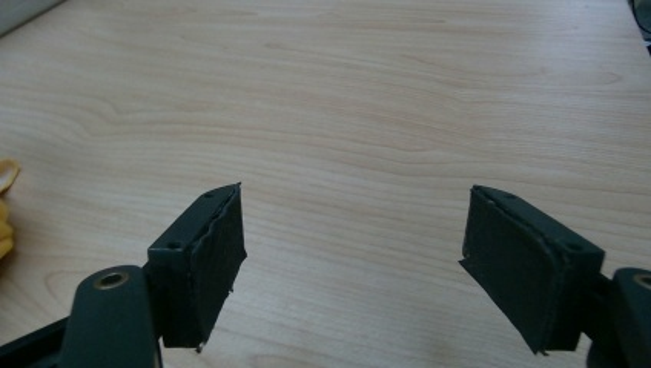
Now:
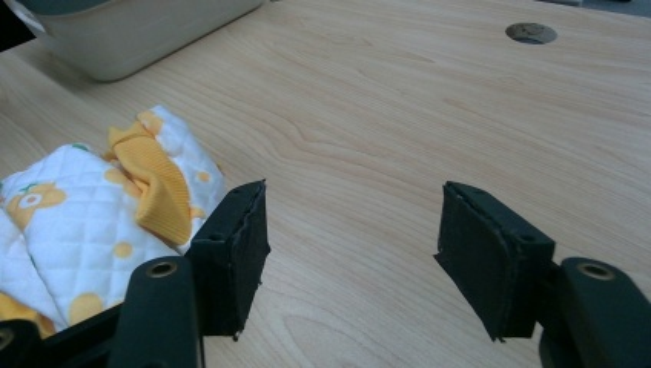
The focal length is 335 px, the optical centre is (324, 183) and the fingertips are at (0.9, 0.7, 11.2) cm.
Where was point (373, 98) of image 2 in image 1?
[195, 59]
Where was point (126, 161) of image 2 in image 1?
out of view
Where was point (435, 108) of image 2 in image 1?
[256, 54]
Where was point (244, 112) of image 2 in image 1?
[51, 102]
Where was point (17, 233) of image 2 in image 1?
out of view
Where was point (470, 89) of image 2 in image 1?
[291, 31]
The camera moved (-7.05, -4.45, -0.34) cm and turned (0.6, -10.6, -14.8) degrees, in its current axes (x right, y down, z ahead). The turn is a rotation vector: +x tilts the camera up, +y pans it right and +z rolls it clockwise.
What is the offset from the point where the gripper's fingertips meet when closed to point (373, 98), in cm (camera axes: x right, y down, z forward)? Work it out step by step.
Match in image 1: (195, 59)
Lens distortion: small
Corrected for the turn = (195, 59) rotated by (-0.6, 10.6, 14.8) degrees = (295, 48)
Disparity in x = 295 − 373 = -78 px
Pixels from centre = 295 − 324 = -29 px
Depth = (focal length × move right − pixels from centre × move ahead) ÷ disparity = (335 × (-7.05) − (-29) × (-0.34)) ÷ (-78) = (-2361.75 − 9.86) ÷ (-78) = -2371.61 ÷ (-78) = 30.4 cm
Right of the camera = (x − centre x) × depth ÷ focal length = (373 − 324) × 30.4 ÷ 335 = 4.4 cm
Down from the camera = (y − centre y) × depth ÷ focal length = (98 − 183) × 30.4 ÷ 335 = -7.7 cm
From the fingertips = (right, down, depth) − fingertips = (4.4, -7.7, 30.4) − (0.9, 0.7, 11.2) = (3.5, -8.4, 19.2) cm
If I closed now, would that point be between the fingertips? no
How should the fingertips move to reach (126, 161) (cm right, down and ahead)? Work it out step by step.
Match in image 1: out of view, so can't triangulate
Depth by eye ≈ 17.1 cm
Right of the camera = (x − centre x) × depth ÷ focal length = (126 − 324) × 17.1 ÷ 335 = -10.1 cm
Down from the camera = (y − centre y) × depth ÷ focal length = (161 − 183) × 17.1 ÷ 335 = -1.1 cm
From the fingertips = (right, down, depth) − fingertips = (-10.1, -1.1, 17.1) − (0.9, 0.7, 11.2) = (-11.0, -1.8, 5.9) cm
If I closed now, would that point be between the fingertips? no
